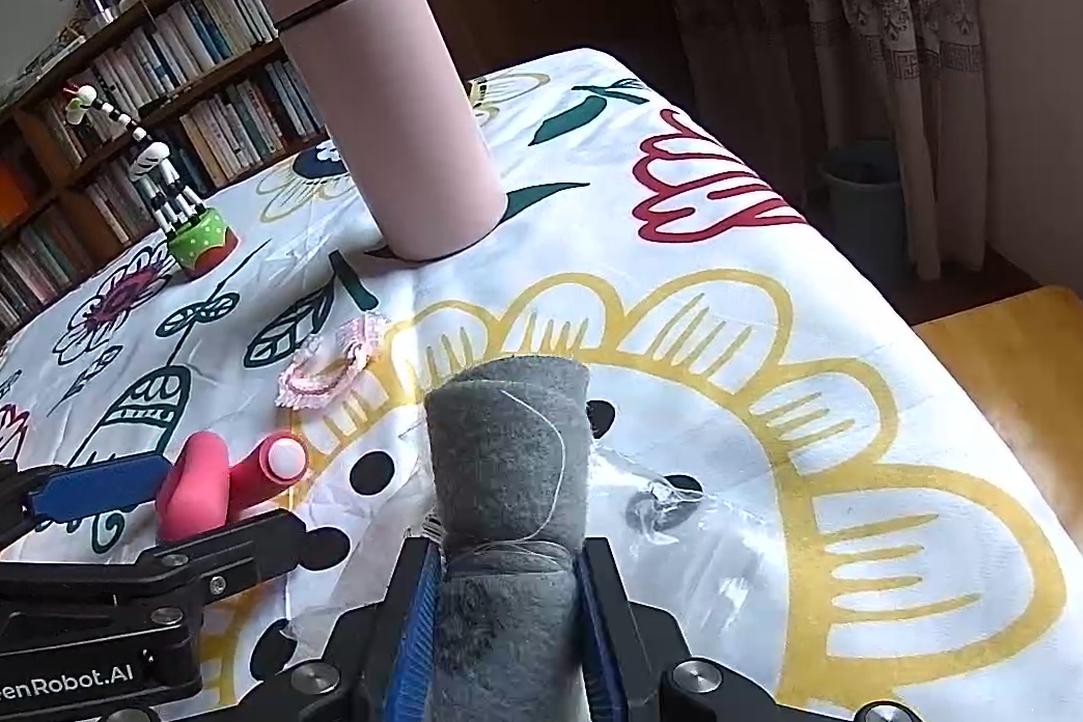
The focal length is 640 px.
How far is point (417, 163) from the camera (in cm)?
26.0
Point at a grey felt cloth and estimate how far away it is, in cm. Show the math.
Location: (509, 434)
Opposite edges: (441, 588), (575, 586)
Size in pixels = √((575 − 441)² + (588 − 586)²) = 134 px
Physical size ≈ 2.4 cm
Depth = focal length × physical size ÷ size in pixels = 640 × 2.4 ÷ 134 = 11.5 cm
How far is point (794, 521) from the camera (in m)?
0.14
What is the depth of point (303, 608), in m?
0.17
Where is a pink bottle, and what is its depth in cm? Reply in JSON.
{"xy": [349, 7], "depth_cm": 20.9}
